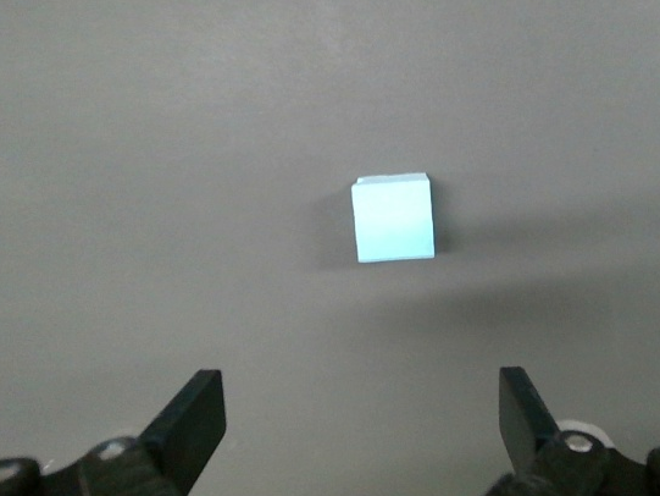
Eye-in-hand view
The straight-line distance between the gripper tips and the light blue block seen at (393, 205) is 8.1 in.
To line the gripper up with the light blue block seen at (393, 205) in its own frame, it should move 0.4 in to the right and 2.2 in up.
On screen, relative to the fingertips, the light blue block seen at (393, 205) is higher.
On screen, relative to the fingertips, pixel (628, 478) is lower.
